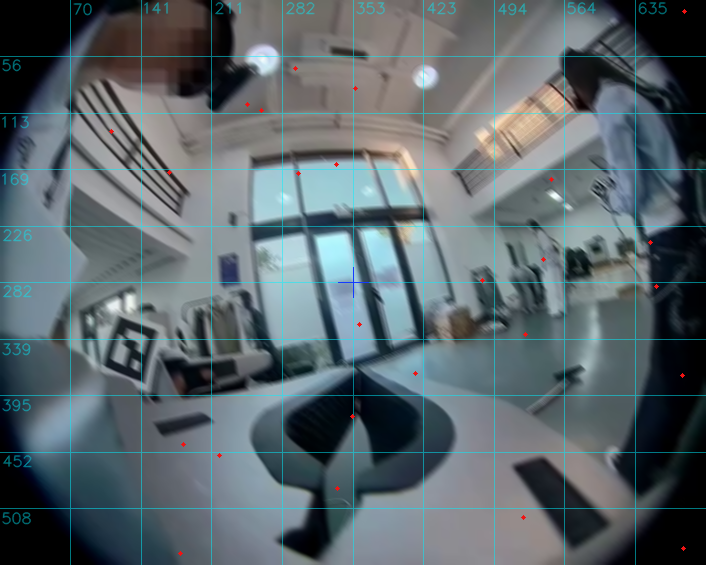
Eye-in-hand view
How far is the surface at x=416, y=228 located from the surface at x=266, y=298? 3.12 m
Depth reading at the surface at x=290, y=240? 2.58 m
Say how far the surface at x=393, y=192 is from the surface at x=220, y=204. 3.35 m
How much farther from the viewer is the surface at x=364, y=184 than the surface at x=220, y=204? 1.08 m
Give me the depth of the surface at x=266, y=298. 2.33 m
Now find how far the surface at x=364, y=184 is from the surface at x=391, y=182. 0.71 m
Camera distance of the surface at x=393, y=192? 3.37 m
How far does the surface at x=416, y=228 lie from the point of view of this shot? 3.32 m
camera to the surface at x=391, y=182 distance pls 3.43 m
